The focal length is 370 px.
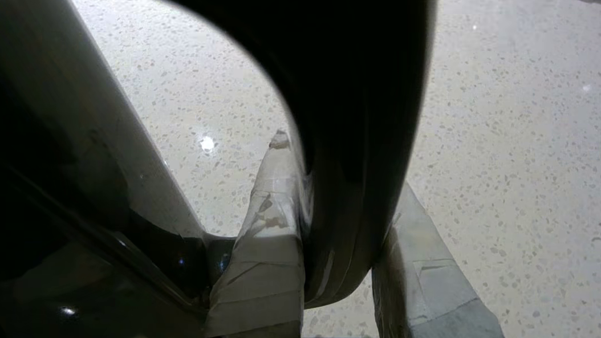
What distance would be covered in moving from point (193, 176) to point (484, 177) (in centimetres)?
19.4

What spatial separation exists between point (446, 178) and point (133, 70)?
0.821 feet

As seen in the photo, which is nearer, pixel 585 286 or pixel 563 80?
pixel 585 286

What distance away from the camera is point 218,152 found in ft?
0.831

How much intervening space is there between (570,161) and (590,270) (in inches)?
3.02

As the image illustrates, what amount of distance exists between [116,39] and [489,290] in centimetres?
33.8

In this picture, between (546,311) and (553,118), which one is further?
(553,118)

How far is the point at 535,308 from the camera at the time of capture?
7.97 inches

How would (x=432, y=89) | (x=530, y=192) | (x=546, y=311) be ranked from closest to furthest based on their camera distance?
1. (x=546, y=311)
2. (x=530, y=192)
3. (x=432, y=89)

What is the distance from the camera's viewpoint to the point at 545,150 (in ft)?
0.841

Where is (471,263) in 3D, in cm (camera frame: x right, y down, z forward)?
(10.1, 5.6, 21.5)

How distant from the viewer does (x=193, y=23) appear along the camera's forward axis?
0.324 meters

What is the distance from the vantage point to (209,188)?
0.238 m

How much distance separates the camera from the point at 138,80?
0.290 m

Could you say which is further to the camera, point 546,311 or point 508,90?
point 508,90

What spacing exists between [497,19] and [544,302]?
0.241m

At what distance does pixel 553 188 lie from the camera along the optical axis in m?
0.241

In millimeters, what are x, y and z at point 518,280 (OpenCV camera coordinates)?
(126, 65, 210)

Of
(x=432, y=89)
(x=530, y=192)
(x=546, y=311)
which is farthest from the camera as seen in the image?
(x=432, y=89)

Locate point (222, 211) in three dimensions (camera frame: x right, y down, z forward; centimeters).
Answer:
(-4.9, 2.7, 23.0)

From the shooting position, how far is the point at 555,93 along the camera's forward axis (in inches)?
11.12

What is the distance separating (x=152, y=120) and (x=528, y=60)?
29.9 cm

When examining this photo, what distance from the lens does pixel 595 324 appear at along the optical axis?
0.651 feet
